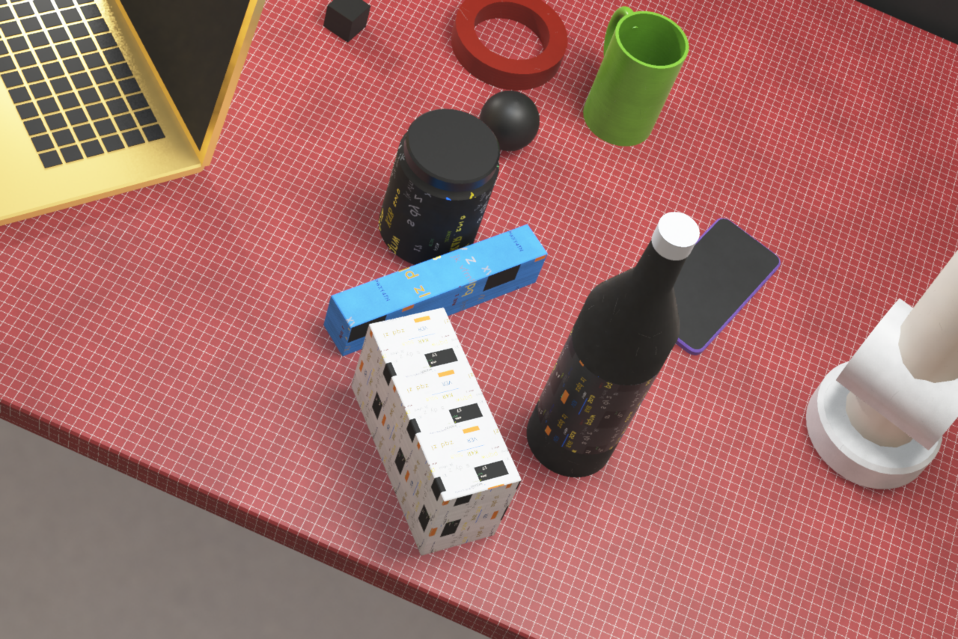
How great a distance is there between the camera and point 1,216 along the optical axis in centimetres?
143.6

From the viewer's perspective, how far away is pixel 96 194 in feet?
4.831

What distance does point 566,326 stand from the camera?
1.515m

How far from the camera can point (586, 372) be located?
131.3 centimetres

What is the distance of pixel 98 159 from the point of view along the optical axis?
1491 millimetres

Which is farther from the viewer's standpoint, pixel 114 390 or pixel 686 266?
pixel 686 266

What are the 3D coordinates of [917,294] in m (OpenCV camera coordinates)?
(0.418, -0.024, 1.626)

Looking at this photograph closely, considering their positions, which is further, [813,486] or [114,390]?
[813,486]

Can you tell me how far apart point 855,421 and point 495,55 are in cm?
49.3

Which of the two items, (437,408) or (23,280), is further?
(23,280)

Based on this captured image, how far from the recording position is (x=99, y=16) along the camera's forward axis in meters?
1.581

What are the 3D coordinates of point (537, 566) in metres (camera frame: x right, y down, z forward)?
(0.047, 0.199, 1.377)

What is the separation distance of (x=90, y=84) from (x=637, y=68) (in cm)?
49.6

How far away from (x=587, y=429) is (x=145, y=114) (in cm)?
49.8

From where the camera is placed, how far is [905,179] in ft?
5.599

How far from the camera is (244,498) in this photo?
135.4 centimetres

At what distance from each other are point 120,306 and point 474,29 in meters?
0.484
